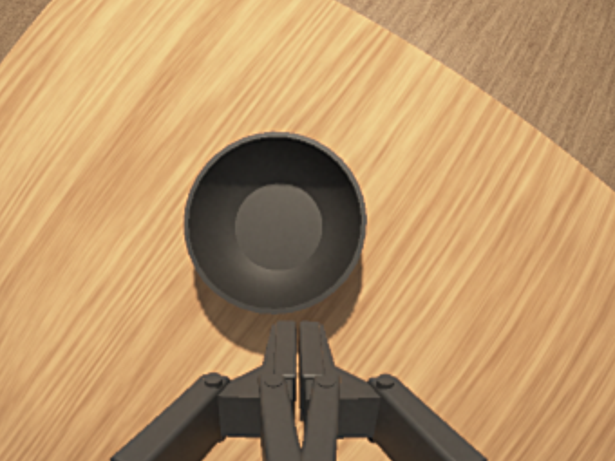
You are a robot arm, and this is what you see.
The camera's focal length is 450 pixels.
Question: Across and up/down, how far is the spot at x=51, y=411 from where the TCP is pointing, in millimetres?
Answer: Left by 170 mm, then down by 141 mm.

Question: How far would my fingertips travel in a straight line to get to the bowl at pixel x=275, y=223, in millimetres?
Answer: About 142 mm.

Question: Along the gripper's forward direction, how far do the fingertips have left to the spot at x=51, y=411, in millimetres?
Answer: About 92 mm.

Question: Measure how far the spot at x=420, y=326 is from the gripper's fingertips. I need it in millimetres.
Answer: About 149 mm.

